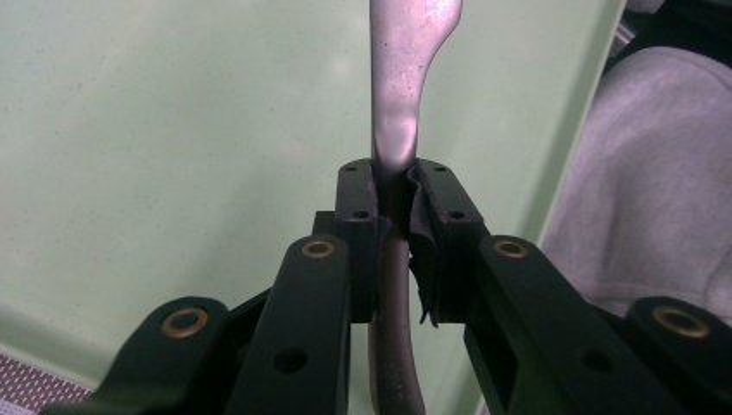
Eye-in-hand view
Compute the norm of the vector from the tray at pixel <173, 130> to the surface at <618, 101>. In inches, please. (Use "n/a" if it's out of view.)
10.8 in.
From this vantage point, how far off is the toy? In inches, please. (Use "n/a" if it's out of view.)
n/a
